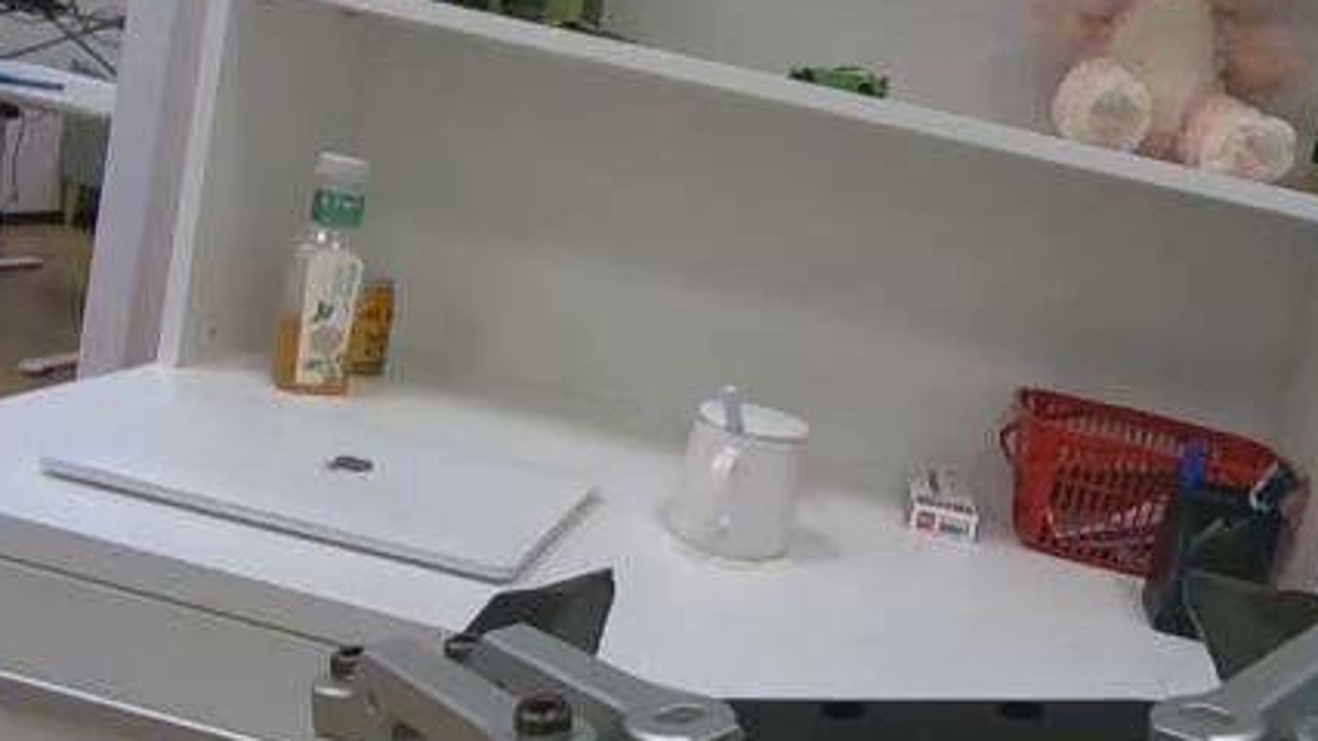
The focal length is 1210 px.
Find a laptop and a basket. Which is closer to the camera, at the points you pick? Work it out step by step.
Laptop: pixel (322, 477), depth: about 80.4 cm
Basket: pixel (1112, 477), depth: about 101.3 cm
Compare the depths: 80.4 < 101.3
Closer to the camera: laptop
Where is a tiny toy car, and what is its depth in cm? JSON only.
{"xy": [841, 78], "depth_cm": 99.2}
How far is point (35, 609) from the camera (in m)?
0.678
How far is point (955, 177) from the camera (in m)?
1.174
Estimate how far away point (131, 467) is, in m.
0.749
